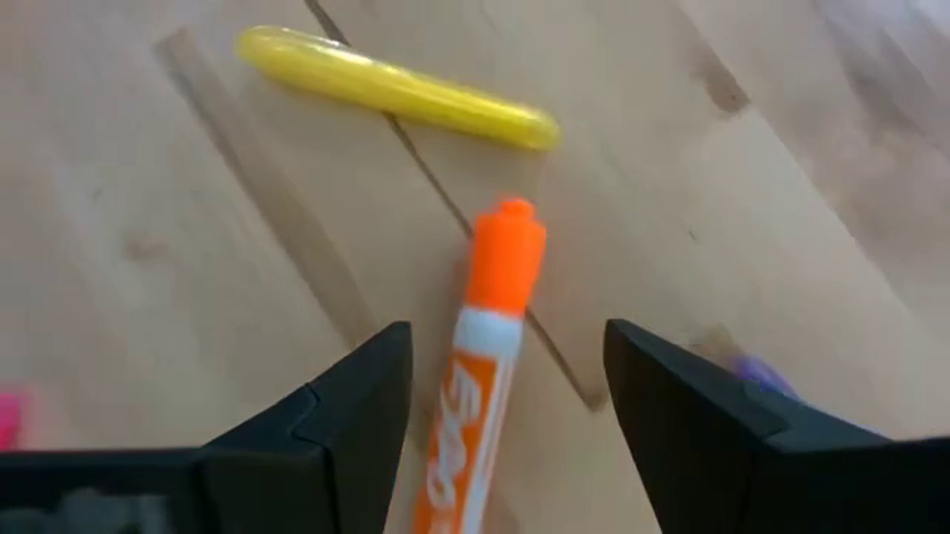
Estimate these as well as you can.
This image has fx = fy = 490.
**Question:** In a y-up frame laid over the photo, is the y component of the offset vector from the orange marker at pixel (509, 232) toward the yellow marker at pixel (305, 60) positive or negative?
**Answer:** positive

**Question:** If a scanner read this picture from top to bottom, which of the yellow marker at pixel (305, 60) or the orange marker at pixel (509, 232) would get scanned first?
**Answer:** the yellow marker

